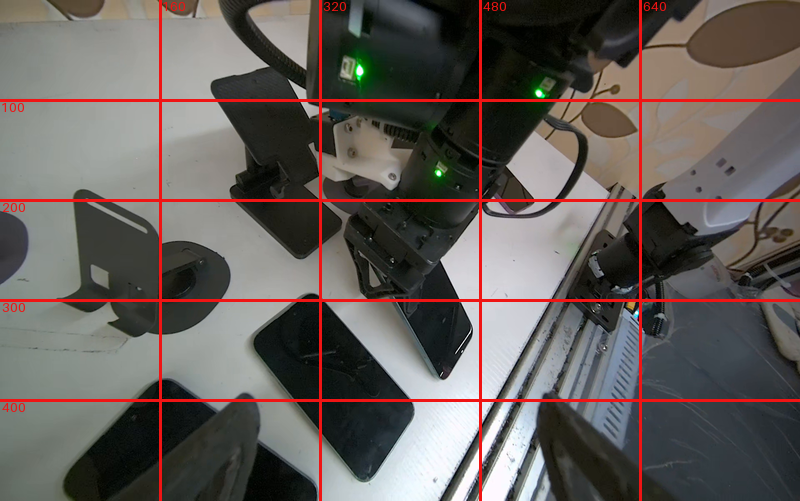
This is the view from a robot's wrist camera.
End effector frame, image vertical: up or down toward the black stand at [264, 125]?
up

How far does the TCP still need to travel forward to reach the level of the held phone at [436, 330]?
5.9 inches

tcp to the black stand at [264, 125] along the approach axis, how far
7.9 inches

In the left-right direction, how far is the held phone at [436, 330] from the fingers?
right by 1.5 inches

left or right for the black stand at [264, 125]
left

